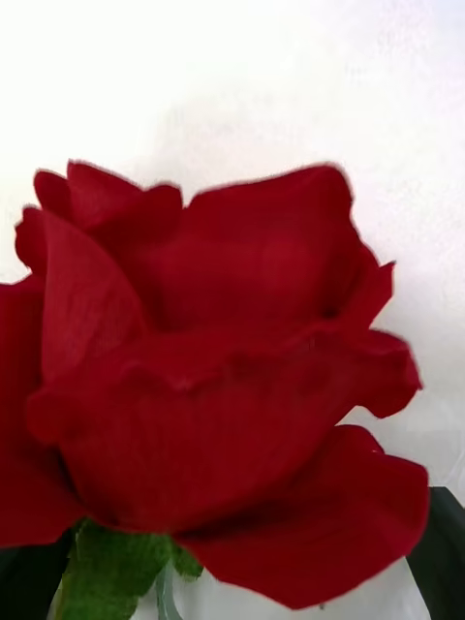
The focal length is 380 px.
(1) Estimate the distance between the camera and point (x=441, y=416). Reply in plain English.
Solution: From the lens, point (x=441, y=416) is about 10.1 cm away.
(2) Estimate the distance between the camera and point (x=431, y=417). Reply in plain English.
Solution: From the lens, point (x=431, y=417) is about 10.2 cm away.
(3) Estimate the distance between the camera and point (x=429, y=427). Reply in plain English.
Solution: From the lens, point (x=429, y=427) is about 10.2 cm away.
(4) Estimate the distance between the camera and point (x=400, y=567). Reply in plain English.
Solution: From the lens, point (x=400, y=567) is about 10.2 cm away.
(5) Estimate the distance between the camera and point (x=81, y=116). Reply in plain English.
Solution: From the lens, point (x=81, y=116) is about 10.9 cm away.
(6) Estimate the distance between the camera and point (x=351, y=137). Reply in plain English.
Solution: From the lens, point (x=351, y=137) is about 10.4 cm away.
(7) Does point (x=245, y=159) sit beyond the 20 cm mark from the camera?
Solution: nope
